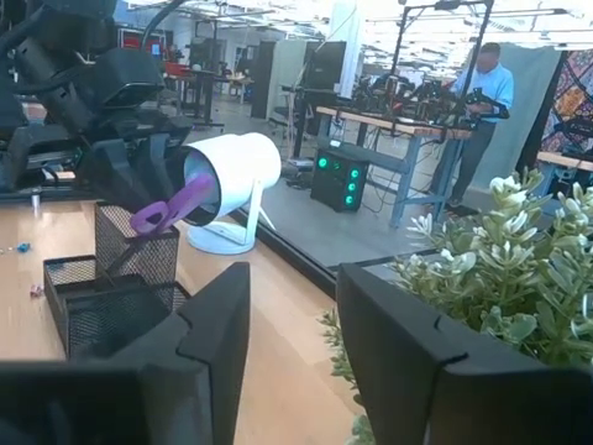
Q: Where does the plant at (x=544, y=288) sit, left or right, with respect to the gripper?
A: Right
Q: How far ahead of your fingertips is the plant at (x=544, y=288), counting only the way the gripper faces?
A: 2.9cm
